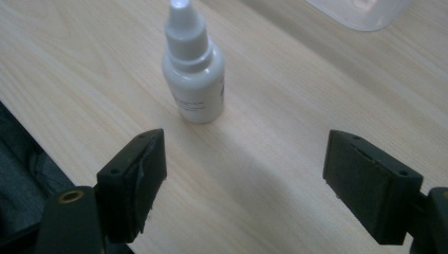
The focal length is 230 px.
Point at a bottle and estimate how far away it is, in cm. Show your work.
Location: (192, 79)
Edge pixels: (163, 61), (223, 61)
Span in pixels = 223 - 163 = 60 px
Physical span ≈ 2.8 cm
Depth = focal length × physical span / span in pixels = 230 × 2.8 / 60 = 10.7 cm
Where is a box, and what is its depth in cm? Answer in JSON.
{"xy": [364, 12], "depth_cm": 17.9}
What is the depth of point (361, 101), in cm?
15.7
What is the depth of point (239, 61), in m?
0.166
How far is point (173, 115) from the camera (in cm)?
15.4
